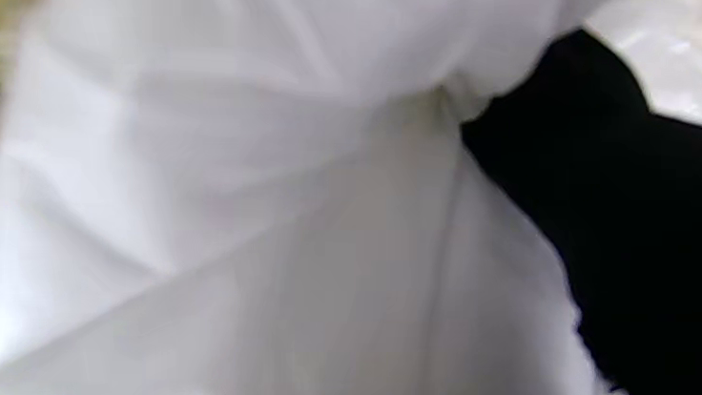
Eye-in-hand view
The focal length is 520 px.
camera-to-surface at (x=407, y=364) distance ... 85 mm
the surface at (x=407, y=364)–the surface at (x=23, y=6) distance ... 91 mm
distance camera to the surface at (x=350, y=197) ... 94 mm
camera depth of the surface at (x=19, y=16) ... 102 mm
real distance the surface at (x=19, y=16) to the surface at (x=323, y=197) ... 64 mm
measured depth of the surface at (x=323, y=197) ... 94 mm
camera depth of the surface at (x=23, y=6) ... 98 mm
